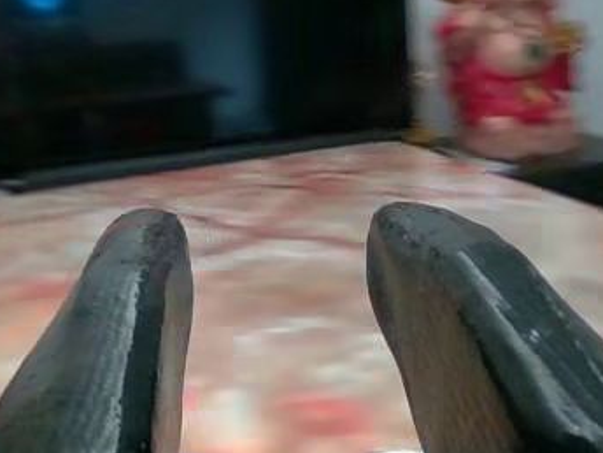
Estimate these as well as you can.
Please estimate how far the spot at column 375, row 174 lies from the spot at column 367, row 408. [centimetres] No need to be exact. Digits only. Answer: 49
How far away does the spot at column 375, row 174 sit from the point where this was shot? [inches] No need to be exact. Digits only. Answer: 32
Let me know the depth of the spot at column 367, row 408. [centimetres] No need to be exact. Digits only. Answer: 36
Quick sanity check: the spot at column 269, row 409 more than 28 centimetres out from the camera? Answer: Yes.
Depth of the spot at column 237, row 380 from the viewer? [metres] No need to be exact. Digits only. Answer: 0.39
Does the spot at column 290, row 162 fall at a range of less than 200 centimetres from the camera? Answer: Yes.
